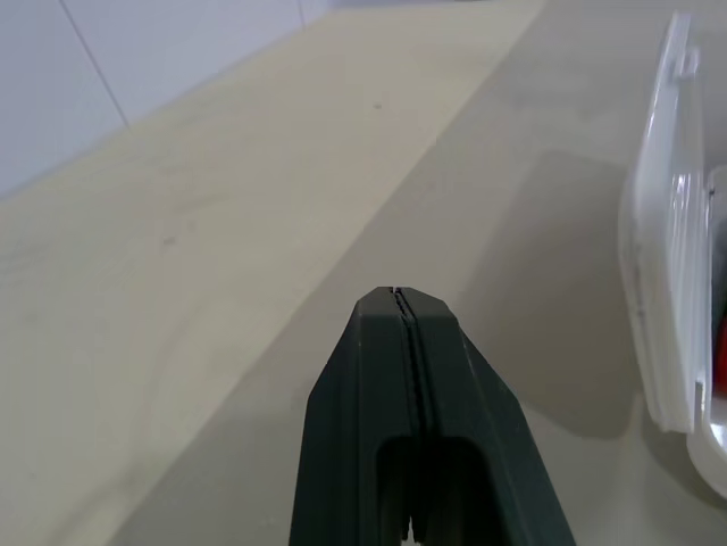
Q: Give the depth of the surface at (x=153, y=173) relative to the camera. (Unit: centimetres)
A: about 44.7cm
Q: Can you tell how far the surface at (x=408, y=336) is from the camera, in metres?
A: about 0.073m
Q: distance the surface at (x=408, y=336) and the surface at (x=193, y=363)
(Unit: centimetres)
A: about 18.8cm
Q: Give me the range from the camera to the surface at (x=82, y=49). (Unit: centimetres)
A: about 45.7cm
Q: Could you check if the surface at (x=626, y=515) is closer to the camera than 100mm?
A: no
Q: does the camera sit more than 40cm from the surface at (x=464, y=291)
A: no
